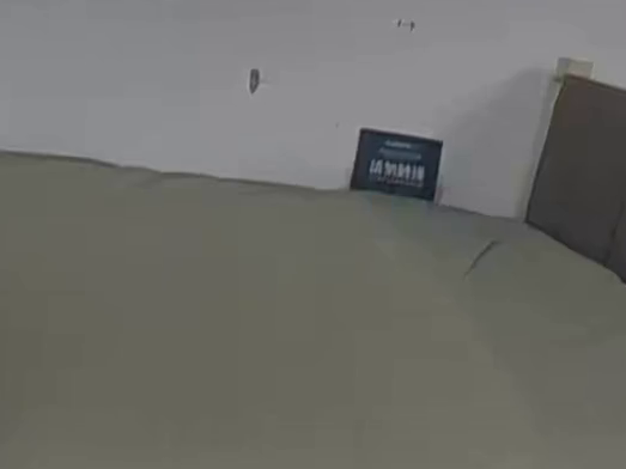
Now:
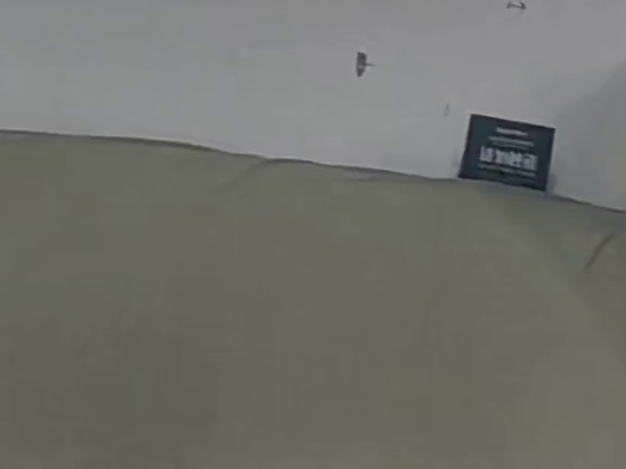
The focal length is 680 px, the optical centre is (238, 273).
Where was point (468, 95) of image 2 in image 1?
[358, 110]
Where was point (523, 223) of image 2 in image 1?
[411, 231]
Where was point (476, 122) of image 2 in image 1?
[367, 136]
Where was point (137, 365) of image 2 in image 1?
[36, 370]
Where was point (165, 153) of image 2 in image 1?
[64, 168]
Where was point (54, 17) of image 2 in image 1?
out of view
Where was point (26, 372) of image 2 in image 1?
out of view
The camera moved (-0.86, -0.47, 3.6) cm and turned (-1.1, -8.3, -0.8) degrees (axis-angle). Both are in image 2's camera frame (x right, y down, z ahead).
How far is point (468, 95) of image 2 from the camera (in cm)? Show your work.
Same point in image 1: (358, 110)
Lens distortion: too large to triangulate
Depth: about 119.5 cm
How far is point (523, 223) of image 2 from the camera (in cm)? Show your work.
Same point in image 1: (411, 231)
Lens distortion: too large to triangulate
Depth: about 98.3 cm
